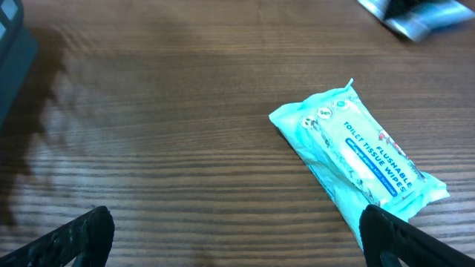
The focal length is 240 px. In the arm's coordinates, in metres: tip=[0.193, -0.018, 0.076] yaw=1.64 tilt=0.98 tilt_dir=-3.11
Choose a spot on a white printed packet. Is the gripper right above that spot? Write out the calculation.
White printed packet: pixel (367, 173)
Where the gripper would land: (228, 243)
Offset right in the image ≈ 0.096 m
Offset up in the image ≈ 0.043 m
Image right, in the arm's axes = (cos(yaw), sin(yaw)) = (cos(1.64), sin(1.64)) = (-0.069, 0.998)
Image up, in the arm's axes = (-sin(yaw), cos(yaw)) = (-0.998, -0.069)
Move = offset right × image right + offset up × image up = 0.096 × (-0.069, 0.998) + 0.043 × (-0.998, -0.069) = (-0.050, 0.093) m
Goal = tip + move = (0.193, -0.018) + (-0.050, 0.093) = (0.143, 0.075) m
Length of the move = √((-0.050)² + 0.093²) = 0.106 m
Lined up (within 0.02 m)? 0.106 ≥ 0.02, so no
